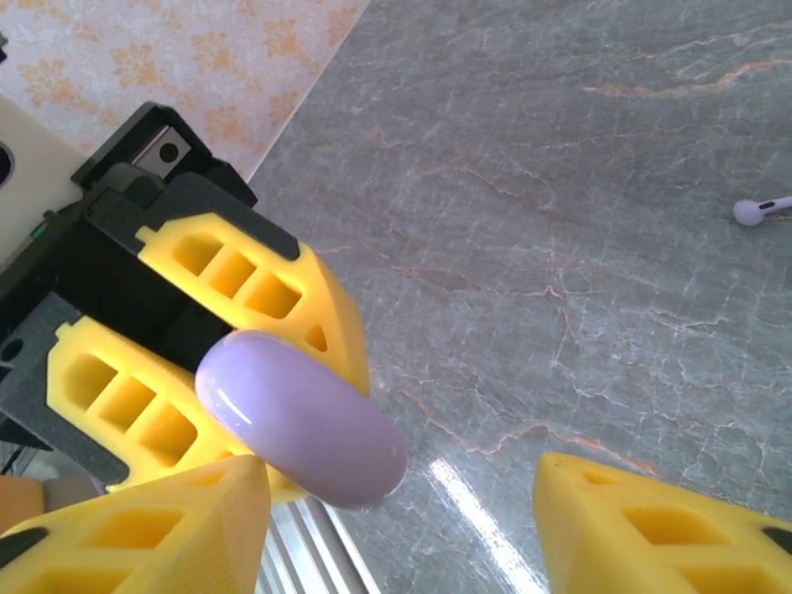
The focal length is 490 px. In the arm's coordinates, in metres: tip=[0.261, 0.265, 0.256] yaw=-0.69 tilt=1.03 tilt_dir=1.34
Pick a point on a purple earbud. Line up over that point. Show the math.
Purple earbud: at (749, 213)
Going straight down, the gripper lands at: (402, 474)
Gap right in the picture ~ 0.084 m
Gap up in the picture ~ 0.148 m
Picture right, in the arm's axes = (cos(yaw), sin(yaw)) = (cos(-0.69), sin(-0.69)) = (0.771, -0.637)
Picture up, in the arm's axes = (-sin(yaw), cos(yaw)) = (0.637, 0.771)
Move = gap right * picture right + gap up * picture up = 0.084 * (0.771, -0.637) + 0.148 * (0.637, 0.771) = (0.159, 0.061) m
Goal = tip + move = (0.261, 0.265) + (0.159, 0.061) = (0.420, 0.326) m
Distance to move = sqrt(0.159**2 + 0.061**2) = 0.170 m
Lined up before the move (within 0.02 m)? 0.170 >= 0.02, so no
